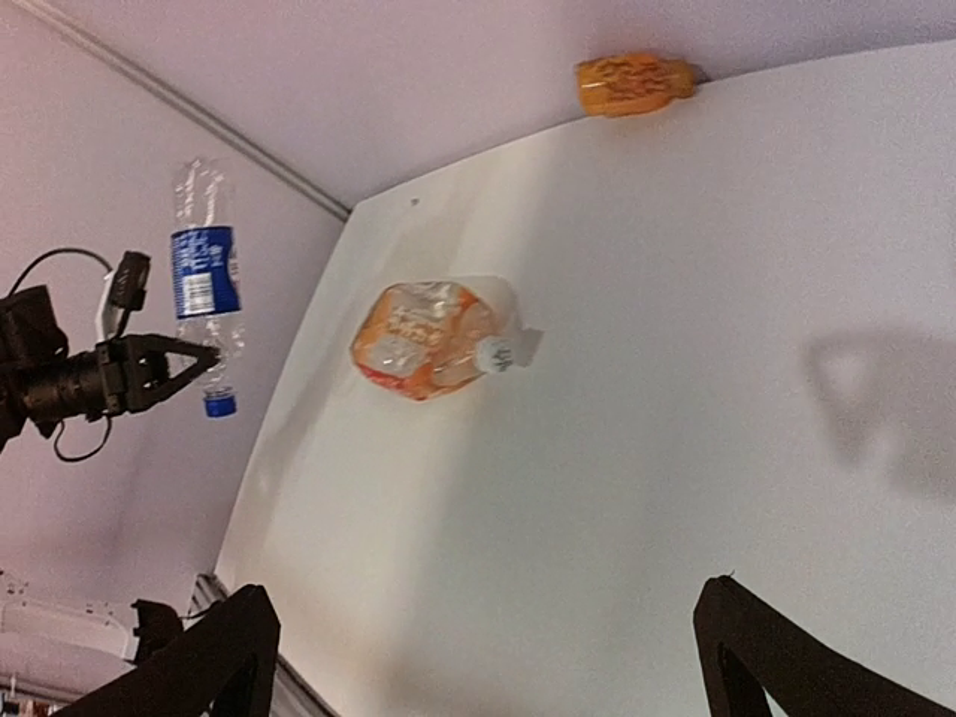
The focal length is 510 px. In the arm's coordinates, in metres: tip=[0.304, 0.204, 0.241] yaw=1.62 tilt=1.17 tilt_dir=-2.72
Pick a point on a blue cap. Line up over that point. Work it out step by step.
Blue cap: pixel (220, 407)
Spot straight below the gripper: (751, 614)
Gap right in the image: about -0.366 m
Gap up in the image: about 0.201 m
Image right, in the arm's axes = (cos(yaw), sin(yaw)) = (cos(1.62), sin(1.62)) = (-0.049, 0.999)
Image up, in the arm's axes = (-sin(yaw), cos(yaw)) = (-0.999, -0.049)
Move = gap right * image right + gap up * image up = -0.366 * (-0.049, 0.999) + 0.201 * (-0.999, -0.049) = (-0.183, -0.375) m
New position = tip + move = (0.304, 0.204) + (-0.183, -0.375) = (0.121, -0.171) m
Distance to move = sqrt((-0.183)^2 + (-0.375)^2) = 0.417 m
Lined up before moving (within 0.02 m)? 0.417 >= 0.02, so no
